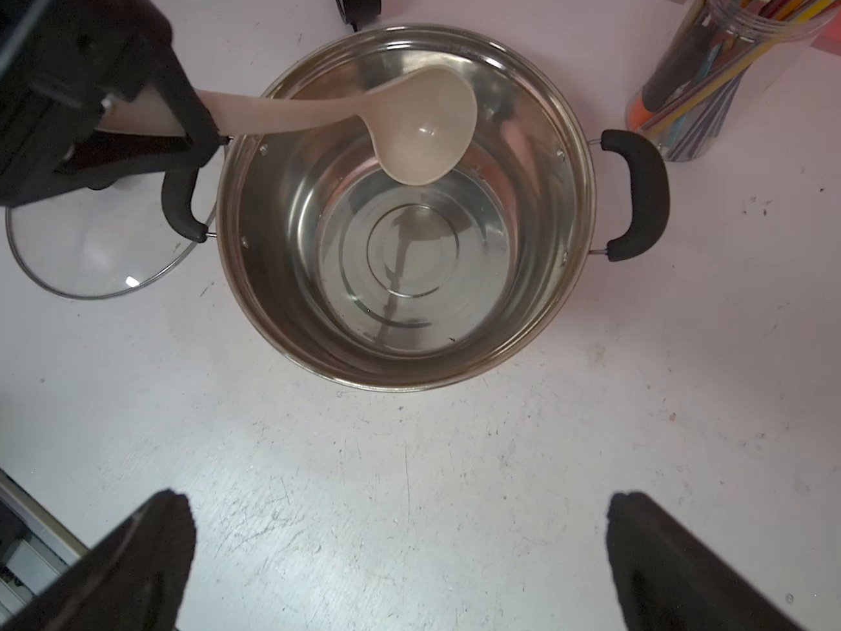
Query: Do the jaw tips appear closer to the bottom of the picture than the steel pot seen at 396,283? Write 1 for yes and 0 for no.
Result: 1
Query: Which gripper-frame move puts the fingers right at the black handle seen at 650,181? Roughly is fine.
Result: right: 6 inches, up: 0 inches, forward: 8 inches
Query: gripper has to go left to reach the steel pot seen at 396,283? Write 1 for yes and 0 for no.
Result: 1
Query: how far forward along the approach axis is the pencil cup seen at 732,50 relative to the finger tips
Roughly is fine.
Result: 11 inches
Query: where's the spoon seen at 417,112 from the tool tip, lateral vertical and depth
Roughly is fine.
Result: right: 0 inches, up: 1 inch, forward: 12 inches
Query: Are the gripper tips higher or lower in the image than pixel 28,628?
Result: higher
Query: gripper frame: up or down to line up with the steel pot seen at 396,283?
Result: down
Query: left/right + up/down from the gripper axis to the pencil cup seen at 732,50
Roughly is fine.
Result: right: 9 inches, up: 3 inches
